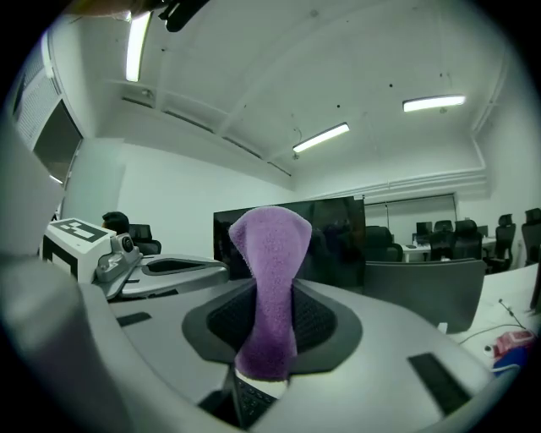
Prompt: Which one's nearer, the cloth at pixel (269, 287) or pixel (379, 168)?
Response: The cloth at pixel (269, 287).

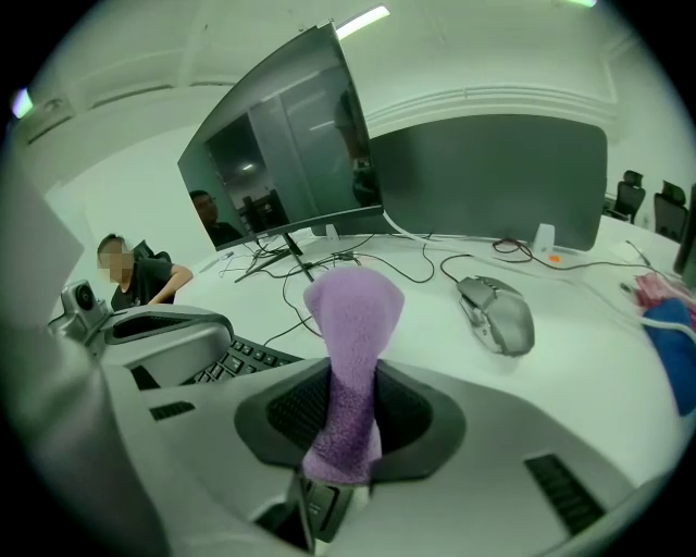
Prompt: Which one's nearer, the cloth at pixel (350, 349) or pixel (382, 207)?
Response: The cloth at pixel (350, 349).

